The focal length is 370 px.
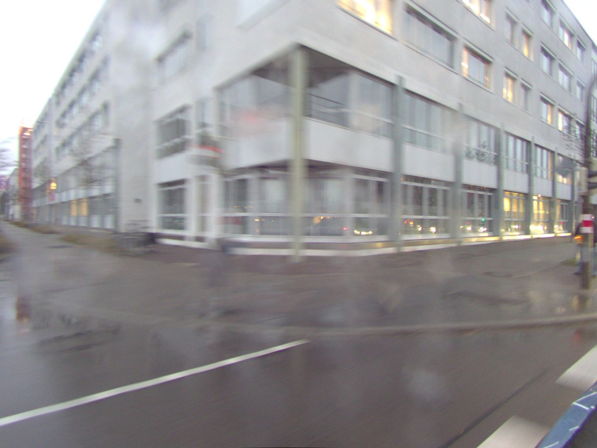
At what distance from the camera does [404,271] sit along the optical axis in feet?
34.1

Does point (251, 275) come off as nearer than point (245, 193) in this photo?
Yes

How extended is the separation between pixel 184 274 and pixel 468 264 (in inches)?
343

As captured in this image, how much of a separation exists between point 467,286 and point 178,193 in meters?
15.7

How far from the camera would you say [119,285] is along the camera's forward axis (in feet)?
27.3

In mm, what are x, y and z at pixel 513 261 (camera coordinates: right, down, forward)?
(7257, 1217, 12761)

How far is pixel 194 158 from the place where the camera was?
1733cm

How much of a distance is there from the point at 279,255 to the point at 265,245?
81cm

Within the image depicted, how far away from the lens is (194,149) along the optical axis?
681 inches

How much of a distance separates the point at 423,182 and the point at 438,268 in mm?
7155

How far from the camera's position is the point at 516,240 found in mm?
22277

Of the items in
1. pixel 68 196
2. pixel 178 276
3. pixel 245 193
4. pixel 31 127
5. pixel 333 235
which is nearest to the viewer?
pixel 178 276

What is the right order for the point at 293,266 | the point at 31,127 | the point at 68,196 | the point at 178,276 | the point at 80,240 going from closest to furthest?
the point at 178,276 < the point at 293,266 < the point at 80,240 < the point at 68,196 < the point at 31,127

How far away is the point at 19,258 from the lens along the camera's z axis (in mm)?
13403

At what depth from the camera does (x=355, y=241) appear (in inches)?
554

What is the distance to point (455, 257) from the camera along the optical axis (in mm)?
13908

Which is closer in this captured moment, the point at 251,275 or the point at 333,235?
the point at 251,275

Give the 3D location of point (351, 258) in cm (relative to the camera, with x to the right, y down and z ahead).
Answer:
(186, 119, 1313)

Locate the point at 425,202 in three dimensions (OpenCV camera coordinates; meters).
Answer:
(5.91, -0.98, 17.48)

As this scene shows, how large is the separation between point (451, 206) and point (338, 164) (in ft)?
27.4

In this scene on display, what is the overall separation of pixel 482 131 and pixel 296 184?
1412 centimetres

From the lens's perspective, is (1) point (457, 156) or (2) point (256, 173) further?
(1) point (457, 156)

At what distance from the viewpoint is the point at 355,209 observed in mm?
14225
